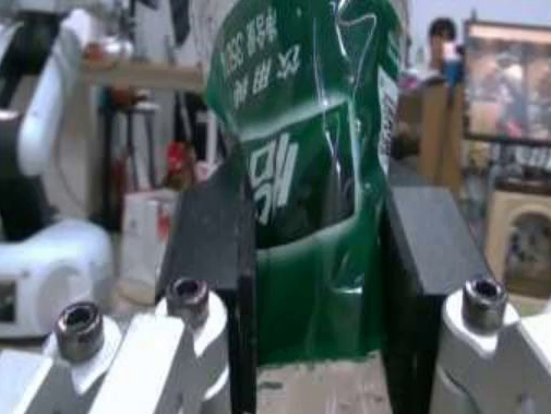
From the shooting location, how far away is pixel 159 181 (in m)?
3.264

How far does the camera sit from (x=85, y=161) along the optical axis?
97.39 inches

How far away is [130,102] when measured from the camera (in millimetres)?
2820

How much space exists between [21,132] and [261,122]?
158.7 centimetres

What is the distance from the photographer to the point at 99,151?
2609mm

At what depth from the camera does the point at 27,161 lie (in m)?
1.520

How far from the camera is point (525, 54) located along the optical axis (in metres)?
1.956

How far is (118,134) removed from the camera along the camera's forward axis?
2.797 m

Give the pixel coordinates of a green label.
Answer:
(304, 118)

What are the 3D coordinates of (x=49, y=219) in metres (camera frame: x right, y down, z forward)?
(-0.750, 0.029, 1.753)

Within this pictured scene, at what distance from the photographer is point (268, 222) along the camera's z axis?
0.368 feet

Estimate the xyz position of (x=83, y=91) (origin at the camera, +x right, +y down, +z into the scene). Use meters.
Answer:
(-0.893, -0.407, 2.447)
